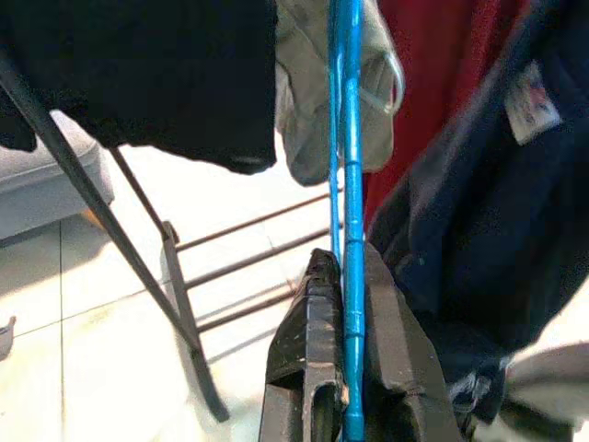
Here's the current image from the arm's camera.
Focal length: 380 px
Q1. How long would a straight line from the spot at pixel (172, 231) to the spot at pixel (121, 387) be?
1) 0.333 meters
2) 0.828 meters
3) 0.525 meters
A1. 1

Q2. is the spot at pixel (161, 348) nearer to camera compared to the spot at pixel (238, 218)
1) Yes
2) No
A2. 1

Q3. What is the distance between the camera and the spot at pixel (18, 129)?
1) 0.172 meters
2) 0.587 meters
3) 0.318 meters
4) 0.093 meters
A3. 3

